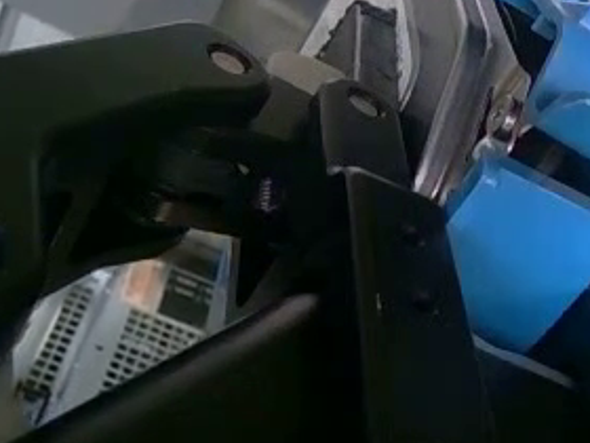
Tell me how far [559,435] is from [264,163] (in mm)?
50

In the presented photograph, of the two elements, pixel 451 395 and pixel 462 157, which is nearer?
pixel 451 395

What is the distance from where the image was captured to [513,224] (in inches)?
4.20

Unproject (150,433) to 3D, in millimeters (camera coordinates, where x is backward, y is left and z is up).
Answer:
(-71, 11, -17)

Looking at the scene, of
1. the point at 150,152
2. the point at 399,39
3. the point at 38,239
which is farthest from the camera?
the point at 399,39

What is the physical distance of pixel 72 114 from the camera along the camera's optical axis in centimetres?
8.9

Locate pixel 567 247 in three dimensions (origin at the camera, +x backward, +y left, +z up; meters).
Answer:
(-0.108, -0.036, -0.004)

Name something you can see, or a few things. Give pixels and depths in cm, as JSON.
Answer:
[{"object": "disk", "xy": [426, 30], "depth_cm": 13.5}]

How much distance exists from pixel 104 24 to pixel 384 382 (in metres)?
0.389

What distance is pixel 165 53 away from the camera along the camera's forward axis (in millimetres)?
105

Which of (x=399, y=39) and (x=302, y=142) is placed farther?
(x=399, y=39)

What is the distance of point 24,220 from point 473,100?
0.066 metres

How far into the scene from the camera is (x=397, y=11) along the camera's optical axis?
0.505 feet

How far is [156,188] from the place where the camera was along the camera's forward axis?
0.356ft

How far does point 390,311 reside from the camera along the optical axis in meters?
0.082

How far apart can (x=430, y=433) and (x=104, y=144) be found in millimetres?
47

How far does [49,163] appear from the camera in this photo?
0.285 ft

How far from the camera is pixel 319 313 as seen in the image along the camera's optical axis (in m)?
0.088
